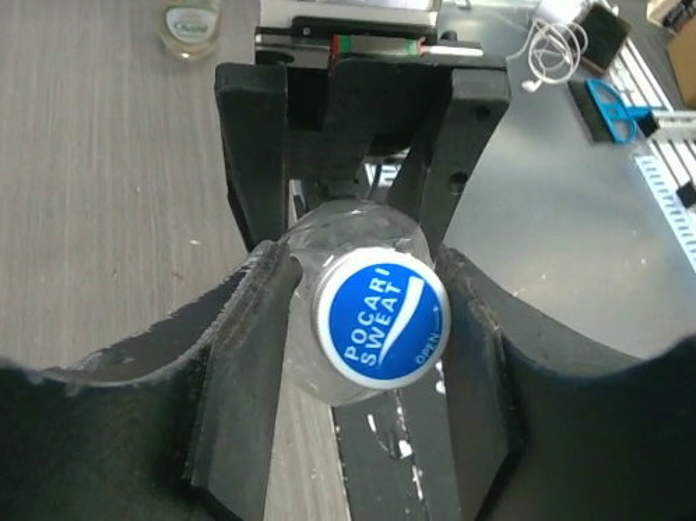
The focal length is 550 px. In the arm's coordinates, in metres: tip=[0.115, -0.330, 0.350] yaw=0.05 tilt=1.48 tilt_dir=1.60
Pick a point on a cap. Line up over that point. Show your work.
Cap: pixel (382, 305)
Spot straight below the gripper: (255, 453)
Error right in the picture ≈ -0.001 m
Error up in the picture ≈ -0.024 m, after correcting for the viewing angle (in raw pixels, the point is above the landing spot)
Picture right, in the arm's axes = (cos(yaw), sin(yaw)) = (cos(0.05), sin(0.05)) = (0.999, 0.050)
Picture up, in the arm's axes = (-sin(yaw), cos(yaw)) = (-0.050, 0.999)
Move = error right × picture right + error up × picture up = -0.001 × (0.999, 0.050) + (-0.024) × (-0.050, 0.999) = (0.000, -0.024) m
Goal = tip + move = (0.115, -0.330) + (0.000, -0.024) = (0.115, -0.354) m
Distance to move = √(0.000² + (-0.024)²) = 0.024 m
Lined up before the move (within 0.02 m)? 0.024 ≥ 0.02, so no
